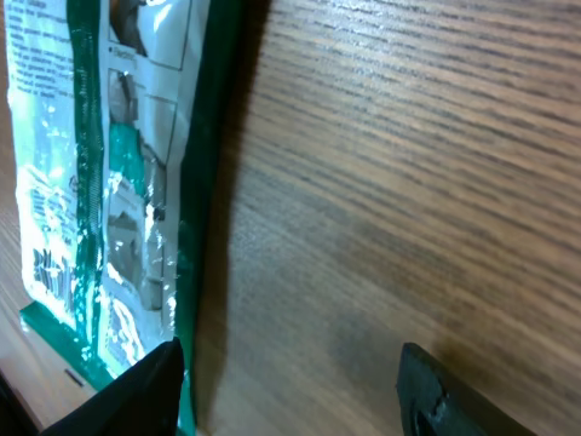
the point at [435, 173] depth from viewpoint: 0.09 m
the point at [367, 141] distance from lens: 0.10 m
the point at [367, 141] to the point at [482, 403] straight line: 0.06 m
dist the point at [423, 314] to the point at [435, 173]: 0.04 m
